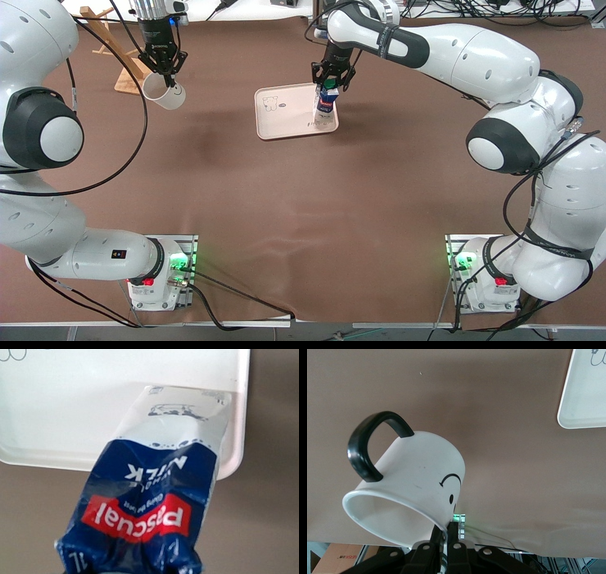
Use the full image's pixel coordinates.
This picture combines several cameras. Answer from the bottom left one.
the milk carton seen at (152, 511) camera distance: 13.2 centimeters
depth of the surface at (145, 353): 29.8 centimeters
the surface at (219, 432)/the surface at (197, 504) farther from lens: the surface at (219, 432)
